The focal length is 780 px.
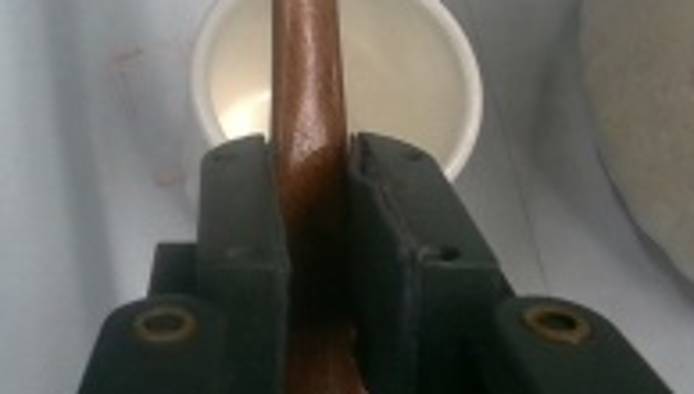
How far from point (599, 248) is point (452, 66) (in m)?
0.097

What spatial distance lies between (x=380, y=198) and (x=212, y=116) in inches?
3.20

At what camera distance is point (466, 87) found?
0.173m

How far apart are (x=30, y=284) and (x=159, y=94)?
6.7 centimetres

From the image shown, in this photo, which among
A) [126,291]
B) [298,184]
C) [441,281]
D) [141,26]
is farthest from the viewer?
[141,26]

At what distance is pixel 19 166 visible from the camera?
0.213m

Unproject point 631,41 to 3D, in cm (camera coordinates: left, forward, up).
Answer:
(-7.3, 21.2, 4.1)

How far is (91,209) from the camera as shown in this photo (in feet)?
0.702

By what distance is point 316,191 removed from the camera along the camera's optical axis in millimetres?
97

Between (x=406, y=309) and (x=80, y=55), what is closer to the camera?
(x=406, y=309)

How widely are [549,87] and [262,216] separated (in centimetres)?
19.5

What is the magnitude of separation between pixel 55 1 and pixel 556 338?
20.4 cm

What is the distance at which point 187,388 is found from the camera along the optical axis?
0.062 metres

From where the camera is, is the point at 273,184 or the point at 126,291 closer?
the point at 273,184

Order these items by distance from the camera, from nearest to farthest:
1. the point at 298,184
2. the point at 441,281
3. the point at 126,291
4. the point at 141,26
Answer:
the point at 441,281 → the point at 298,184 → the point at 126,291 → the point at 141,26

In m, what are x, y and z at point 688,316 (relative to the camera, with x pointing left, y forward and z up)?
(-0.099, 0.246, -0.035)

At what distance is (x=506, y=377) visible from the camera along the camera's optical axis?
68mm

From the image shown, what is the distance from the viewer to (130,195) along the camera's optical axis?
0.715 ft

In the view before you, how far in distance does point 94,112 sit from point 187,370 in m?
0.174

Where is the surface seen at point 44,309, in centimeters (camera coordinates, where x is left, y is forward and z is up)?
(8.2, 20.4, -3.1)

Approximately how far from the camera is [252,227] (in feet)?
0.263

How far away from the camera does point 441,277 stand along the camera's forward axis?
2.94 inches
